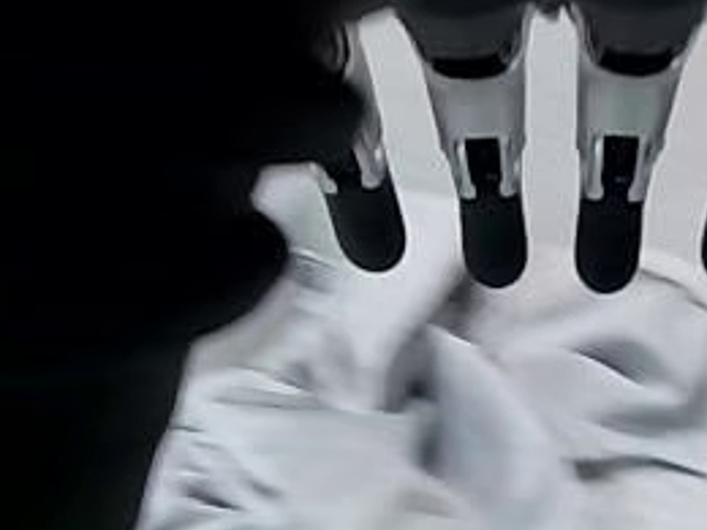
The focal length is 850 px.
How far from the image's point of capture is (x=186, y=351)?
0.07 meters

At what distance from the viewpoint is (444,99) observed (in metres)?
0.15

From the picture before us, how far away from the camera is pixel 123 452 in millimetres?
65

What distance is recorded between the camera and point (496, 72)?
0.463ft

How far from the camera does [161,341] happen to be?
0.06m

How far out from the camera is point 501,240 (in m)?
0.18

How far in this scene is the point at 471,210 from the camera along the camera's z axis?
0.571 ft

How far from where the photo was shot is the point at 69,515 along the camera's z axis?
0.06 meters

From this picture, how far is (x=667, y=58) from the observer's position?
0.15 meters
